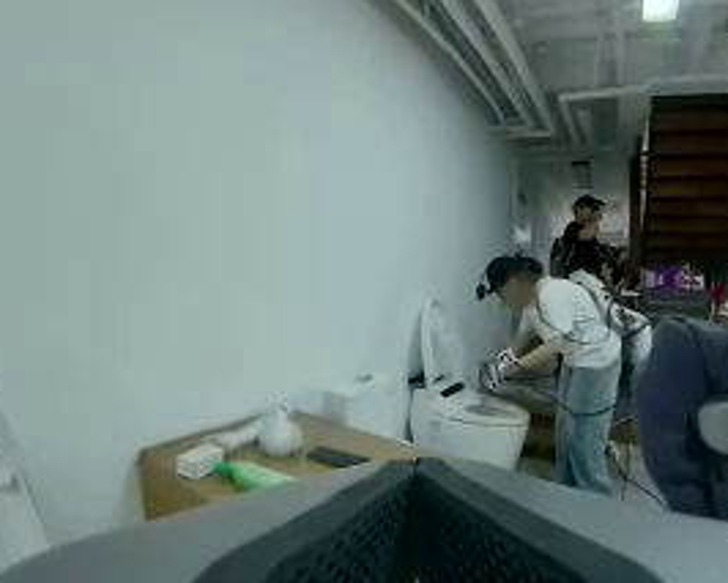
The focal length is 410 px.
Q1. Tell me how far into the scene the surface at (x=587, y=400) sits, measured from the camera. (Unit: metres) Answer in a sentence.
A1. From where the picture was taken, the surface at (x=587, y=400) is about 1.69 meters away.

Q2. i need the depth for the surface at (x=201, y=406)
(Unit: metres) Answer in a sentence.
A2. The surface at (x=201, y=406) lies at roughly 1.19 meters from the camera.

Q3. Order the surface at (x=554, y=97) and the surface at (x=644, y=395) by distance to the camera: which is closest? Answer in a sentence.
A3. Depth-wise, of the surface at (x=554, y=97) and the surface at (x=644, y=395), the nearer is the surface at (x=644, y=395).

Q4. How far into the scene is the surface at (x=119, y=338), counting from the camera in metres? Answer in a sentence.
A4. The surface at (x=119, y=338) is at a depth of 0.98 meters.

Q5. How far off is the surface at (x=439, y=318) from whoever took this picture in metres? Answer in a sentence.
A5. From where the picture was taken, the surface at (x=439, y=318) is about 2.30 meters away.

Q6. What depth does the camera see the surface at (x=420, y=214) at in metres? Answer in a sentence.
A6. From where the picture was taken, the surface at (x=420, y=214) is about 2.20 meters away.

